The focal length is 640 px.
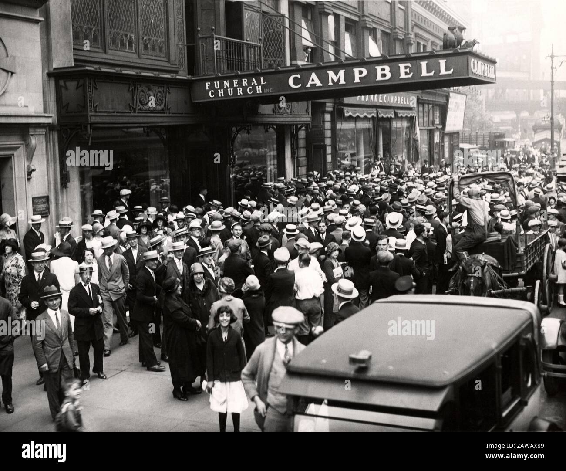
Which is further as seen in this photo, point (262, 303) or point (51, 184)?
point (51, 184)

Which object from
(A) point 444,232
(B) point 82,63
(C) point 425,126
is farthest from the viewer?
(C) point 425,126

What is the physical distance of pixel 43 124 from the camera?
13.7 metres

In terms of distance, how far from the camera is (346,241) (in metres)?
11.3

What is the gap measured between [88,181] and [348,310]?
9.85 meters

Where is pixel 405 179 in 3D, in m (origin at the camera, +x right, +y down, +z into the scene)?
(4.60, -2.09, 24.20)

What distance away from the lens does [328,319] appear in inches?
419

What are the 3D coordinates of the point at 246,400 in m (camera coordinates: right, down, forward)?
(-0.41, 1.83, 7.16)

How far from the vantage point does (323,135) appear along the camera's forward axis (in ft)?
85.1

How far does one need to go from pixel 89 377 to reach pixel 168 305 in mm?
1948

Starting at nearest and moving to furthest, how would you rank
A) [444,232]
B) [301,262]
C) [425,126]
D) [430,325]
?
[430,325], [301,262], [444,232], [425,126]

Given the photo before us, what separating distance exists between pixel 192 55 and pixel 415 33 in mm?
20914

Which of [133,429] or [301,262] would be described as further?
[301,262]

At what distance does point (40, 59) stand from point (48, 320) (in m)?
7.78

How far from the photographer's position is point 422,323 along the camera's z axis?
5.21 m

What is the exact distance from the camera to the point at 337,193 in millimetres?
18625

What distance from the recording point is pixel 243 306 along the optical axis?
8.14 metres

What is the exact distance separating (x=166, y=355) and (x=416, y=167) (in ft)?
90.9

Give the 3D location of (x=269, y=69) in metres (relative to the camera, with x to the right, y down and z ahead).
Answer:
(-0.34, -4.10, 15.97)

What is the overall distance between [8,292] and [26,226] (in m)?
2.97

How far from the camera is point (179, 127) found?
1850cm

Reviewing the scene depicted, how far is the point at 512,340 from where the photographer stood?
488 cm
